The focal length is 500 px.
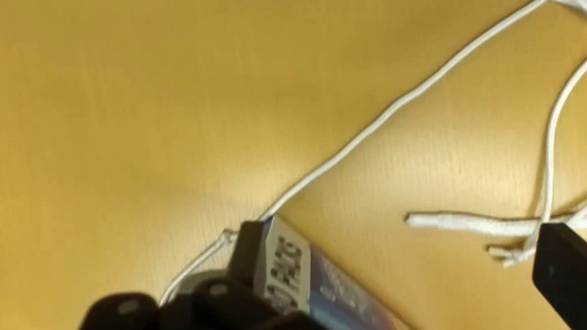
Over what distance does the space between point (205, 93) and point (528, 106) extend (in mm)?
283

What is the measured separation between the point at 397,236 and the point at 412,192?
43mm

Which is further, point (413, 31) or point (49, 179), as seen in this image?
point (49, 179)

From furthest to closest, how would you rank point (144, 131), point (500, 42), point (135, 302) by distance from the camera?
point (144, 131) → point (500, 42) → point (135, 302)

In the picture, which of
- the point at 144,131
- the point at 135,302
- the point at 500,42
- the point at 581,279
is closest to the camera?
the point at 135,302

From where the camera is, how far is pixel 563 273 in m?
0.140

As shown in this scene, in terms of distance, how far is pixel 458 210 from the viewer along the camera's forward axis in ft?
1.475

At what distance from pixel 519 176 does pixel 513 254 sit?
0.070m

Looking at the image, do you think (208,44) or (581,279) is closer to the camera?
(581,279)

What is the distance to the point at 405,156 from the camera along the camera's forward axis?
447 mm

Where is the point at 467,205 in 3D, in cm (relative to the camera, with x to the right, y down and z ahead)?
(15.6, 3.7, 44.8)

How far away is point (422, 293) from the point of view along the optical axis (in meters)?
0.462

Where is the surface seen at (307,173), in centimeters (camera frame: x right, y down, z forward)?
(1.3, 0.8, 45.8)

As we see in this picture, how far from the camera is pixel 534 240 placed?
1.439 feet

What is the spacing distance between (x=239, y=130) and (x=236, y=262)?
0.335 metres

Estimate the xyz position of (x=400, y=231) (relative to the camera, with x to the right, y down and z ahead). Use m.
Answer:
(0.097, 0.061, 0.457)

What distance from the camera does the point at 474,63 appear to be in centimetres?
43.0

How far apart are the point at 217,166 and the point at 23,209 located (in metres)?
0.189

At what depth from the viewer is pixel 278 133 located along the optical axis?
456mm

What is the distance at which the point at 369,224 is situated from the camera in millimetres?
459

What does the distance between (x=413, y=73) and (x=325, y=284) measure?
196mm

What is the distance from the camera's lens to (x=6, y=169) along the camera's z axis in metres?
0.478

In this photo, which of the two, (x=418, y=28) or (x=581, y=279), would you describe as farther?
(x=418, y=28)
